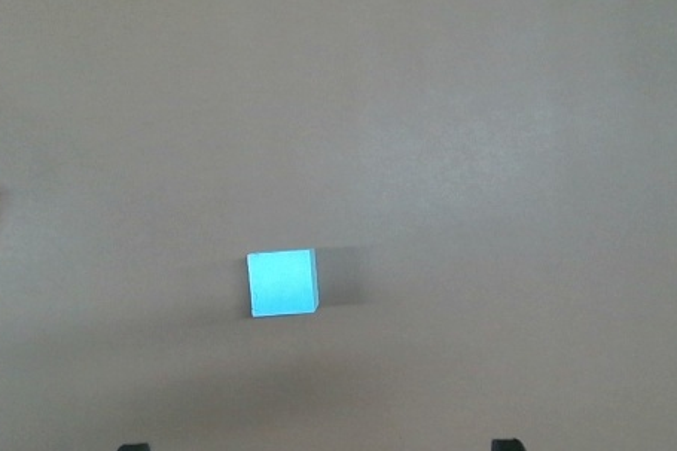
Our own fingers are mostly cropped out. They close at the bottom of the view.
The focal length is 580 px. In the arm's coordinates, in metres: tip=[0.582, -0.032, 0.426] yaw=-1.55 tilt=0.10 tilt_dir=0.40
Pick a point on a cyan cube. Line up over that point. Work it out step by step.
Cyan cube: pixel (284, 277)
Spot straight below the gripper: (364, 288)
Offset right in the picture ≈ -0.073 m
Offset up in the picture ≈ 0.019 m
Picture right, in the arm's axes = (cos(yaw), sin(yaw)) = (cos(-1.55), sin(-1.55)) = (0.021, -1.000)
Picture up, in the arm's axes = (-sin(yaw), cos(yaw)) = (1.000, 0.021)
Move = offset right × picture right + offset up × picture up = -0.073 × (0.021, -1.000) + 0.019 × (1.000, 0.021) = (0.017, 0.073) m
Target = tip + move = (0.582, -0.032) + (0.017, 0.073) = (0.599, 0.041) m
Length of the move = √(0.017² + 0.073²) = 0.075 m
Lined up before moving (within 0.02 m)? 0.075 ≥ 0.02, so no
